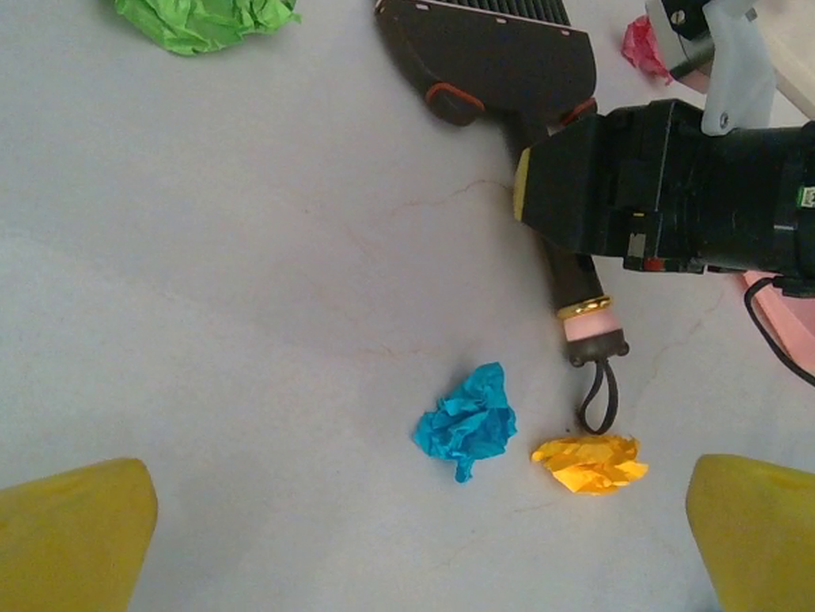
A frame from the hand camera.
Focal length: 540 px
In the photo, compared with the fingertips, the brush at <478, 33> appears higher.
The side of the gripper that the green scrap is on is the left.
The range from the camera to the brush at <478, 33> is 0.287 metres.
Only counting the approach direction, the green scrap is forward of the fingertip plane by 0.168 metres.
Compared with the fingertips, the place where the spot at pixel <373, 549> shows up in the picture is lower.
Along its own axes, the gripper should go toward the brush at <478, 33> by 0.033 metres to the right and 0.070 metres up.
